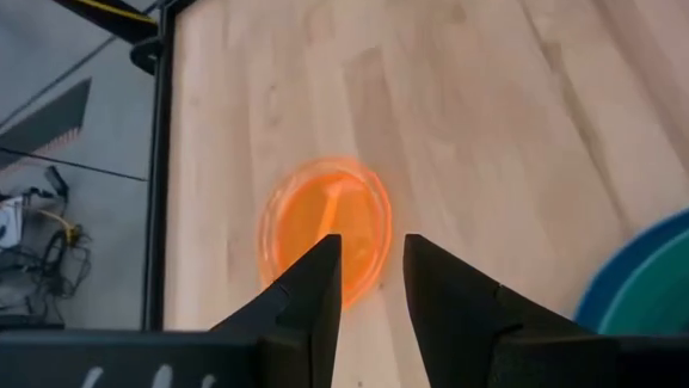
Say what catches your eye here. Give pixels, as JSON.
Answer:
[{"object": "orange plate", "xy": [326, 229]}]

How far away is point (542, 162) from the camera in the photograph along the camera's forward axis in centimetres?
30.8

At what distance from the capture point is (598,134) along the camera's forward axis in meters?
0.294

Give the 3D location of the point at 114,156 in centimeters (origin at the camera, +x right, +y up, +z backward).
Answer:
(-145.3, 23.4, -240.5)

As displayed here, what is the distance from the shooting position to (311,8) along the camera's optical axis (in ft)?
1.640

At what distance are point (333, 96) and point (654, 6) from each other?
0.956 ft

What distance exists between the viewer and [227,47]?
0.570m

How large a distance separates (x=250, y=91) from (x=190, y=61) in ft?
0.555

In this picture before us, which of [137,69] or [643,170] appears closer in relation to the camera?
[643,170]

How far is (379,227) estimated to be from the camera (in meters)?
0.364

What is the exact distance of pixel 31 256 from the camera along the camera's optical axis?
2.370 m

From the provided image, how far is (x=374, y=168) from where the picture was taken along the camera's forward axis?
15.19 inches

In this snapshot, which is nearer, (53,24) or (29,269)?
(29,269)

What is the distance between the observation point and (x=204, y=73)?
58.0 centimetres

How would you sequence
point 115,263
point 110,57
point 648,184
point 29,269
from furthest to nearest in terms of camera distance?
point 110,57, point 29,269, point 115,263, point 648,184

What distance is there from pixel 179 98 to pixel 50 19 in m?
4.253

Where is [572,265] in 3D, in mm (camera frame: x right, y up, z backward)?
(164, -51, -279)

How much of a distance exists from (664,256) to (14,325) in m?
2.657
